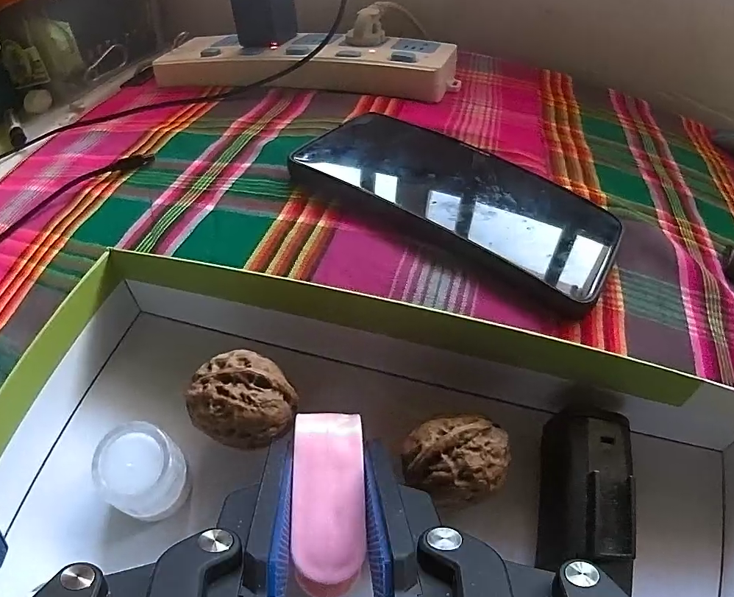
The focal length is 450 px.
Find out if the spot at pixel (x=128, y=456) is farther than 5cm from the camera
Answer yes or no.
Yes.
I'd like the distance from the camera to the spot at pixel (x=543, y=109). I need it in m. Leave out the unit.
0.299
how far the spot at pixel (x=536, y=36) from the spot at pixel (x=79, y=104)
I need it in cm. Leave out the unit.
45.0
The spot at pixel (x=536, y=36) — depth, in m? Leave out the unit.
0.360
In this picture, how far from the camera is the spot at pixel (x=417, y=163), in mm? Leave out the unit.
217
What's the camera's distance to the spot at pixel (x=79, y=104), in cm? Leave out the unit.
35.9
